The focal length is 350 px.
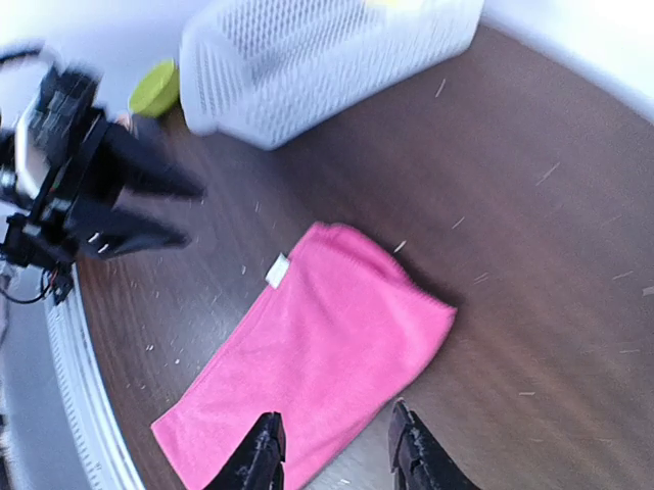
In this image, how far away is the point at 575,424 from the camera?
0.612 feet

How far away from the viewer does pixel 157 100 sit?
47.9 cm

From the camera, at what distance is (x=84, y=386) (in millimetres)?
397

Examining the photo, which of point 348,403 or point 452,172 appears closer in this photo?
point 348,403

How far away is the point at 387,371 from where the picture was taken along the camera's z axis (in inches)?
9.50

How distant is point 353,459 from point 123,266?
1.287 feet

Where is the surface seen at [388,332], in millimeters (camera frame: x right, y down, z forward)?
(42, 67, 251)

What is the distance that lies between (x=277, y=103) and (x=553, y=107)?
0.867 ft

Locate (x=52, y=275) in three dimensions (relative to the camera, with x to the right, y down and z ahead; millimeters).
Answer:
(-527, 61, 504)

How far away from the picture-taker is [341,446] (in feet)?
0.79

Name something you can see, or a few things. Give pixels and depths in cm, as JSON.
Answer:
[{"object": "towel", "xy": [316, 357], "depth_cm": 26.9}]

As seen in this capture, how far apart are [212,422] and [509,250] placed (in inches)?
12.33

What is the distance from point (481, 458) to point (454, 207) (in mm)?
204

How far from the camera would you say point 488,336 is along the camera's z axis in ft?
0.78

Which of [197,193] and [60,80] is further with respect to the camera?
[197,193]

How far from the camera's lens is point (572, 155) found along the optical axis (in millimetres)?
249

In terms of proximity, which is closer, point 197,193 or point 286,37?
point 197,193

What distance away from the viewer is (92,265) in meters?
0.47
